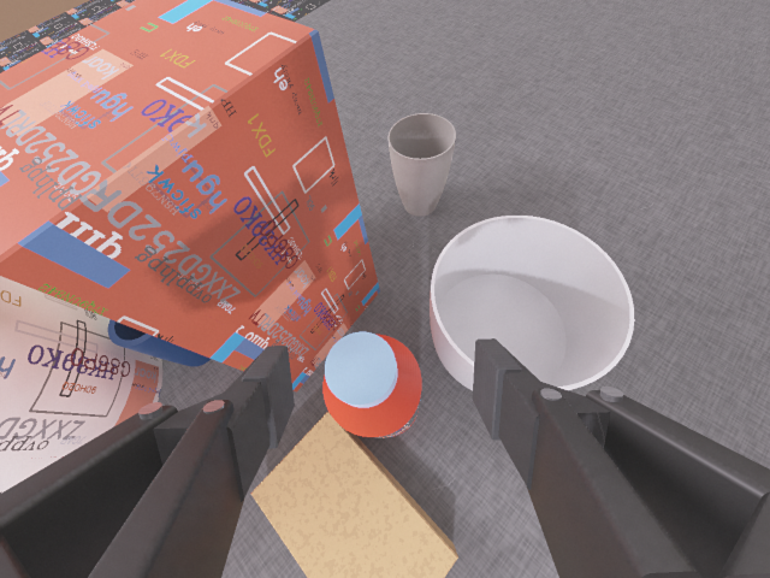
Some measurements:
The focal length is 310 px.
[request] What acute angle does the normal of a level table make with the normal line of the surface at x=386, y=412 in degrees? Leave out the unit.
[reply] 62
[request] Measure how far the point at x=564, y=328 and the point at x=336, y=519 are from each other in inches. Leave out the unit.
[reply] 8
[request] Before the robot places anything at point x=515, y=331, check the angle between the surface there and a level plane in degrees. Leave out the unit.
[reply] 0
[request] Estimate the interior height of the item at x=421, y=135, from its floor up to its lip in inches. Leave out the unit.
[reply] 3
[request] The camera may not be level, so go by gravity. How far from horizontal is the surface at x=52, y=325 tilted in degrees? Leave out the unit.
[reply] 89
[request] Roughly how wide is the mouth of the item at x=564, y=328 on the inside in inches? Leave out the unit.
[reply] 4
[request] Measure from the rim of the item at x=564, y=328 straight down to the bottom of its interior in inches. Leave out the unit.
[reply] 3
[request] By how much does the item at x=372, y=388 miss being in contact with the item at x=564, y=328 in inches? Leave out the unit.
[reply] 1
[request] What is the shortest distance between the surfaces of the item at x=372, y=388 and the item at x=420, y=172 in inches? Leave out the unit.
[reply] 6
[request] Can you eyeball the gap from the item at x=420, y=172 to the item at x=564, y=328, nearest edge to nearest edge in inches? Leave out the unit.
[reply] 3
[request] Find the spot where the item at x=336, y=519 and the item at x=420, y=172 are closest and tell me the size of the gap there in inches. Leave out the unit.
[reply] 8
